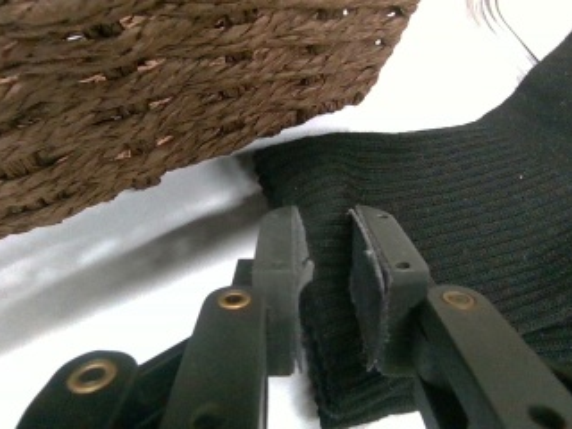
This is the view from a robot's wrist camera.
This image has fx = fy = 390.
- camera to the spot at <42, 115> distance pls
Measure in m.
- 0.078 m
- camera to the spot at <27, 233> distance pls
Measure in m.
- 0.106 m
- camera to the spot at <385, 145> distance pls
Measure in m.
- 0.120 m
